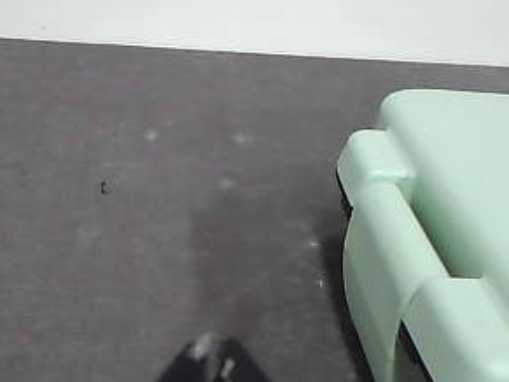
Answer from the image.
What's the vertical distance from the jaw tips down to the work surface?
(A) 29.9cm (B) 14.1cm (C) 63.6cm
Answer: B
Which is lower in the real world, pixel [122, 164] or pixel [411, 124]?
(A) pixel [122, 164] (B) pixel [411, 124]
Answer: A
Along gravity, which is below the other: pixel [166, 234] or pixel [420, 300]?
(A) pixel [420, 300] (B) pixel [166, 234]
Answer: B
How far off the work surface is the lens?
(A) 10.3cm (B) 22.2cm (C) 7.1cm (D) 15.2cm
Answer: B
